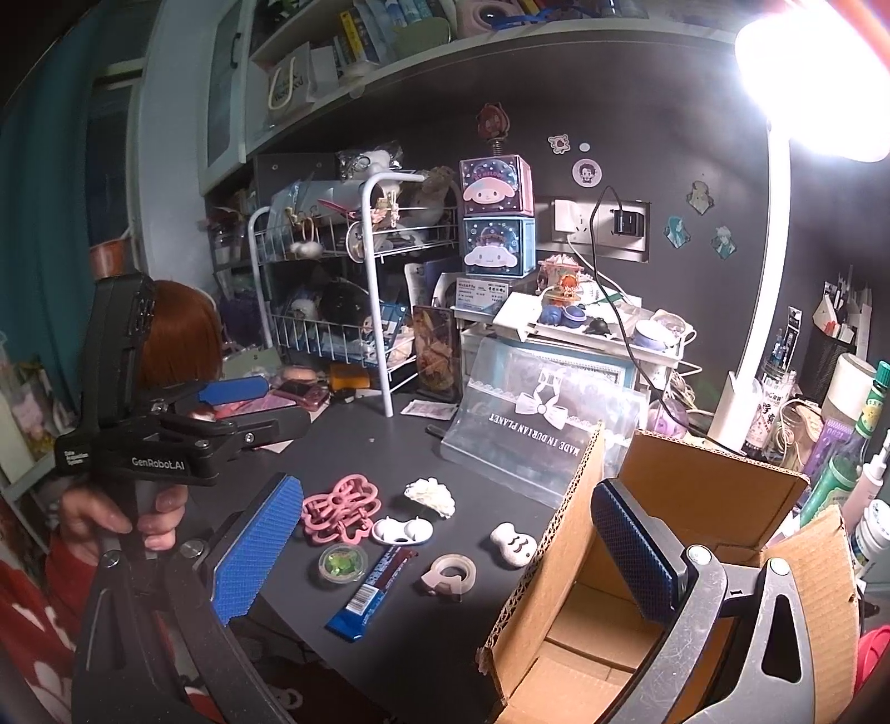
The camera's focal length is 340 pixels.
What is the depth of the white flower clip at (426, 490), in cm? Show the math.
Physical size ≈ 5.4 cm
Endpoints: (411, 482), (454, 506)
Apparent size = √((454 − 411)² + (506 − 482)²) = 49 px
Depth = focal length × physical size ÷ apparent size = 340 × 5.4 ÷ 49 = 37.5 cm
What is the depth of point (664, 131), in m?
0.337
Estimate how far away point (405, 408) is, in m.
0.561
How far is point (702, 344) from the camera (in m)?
0.435
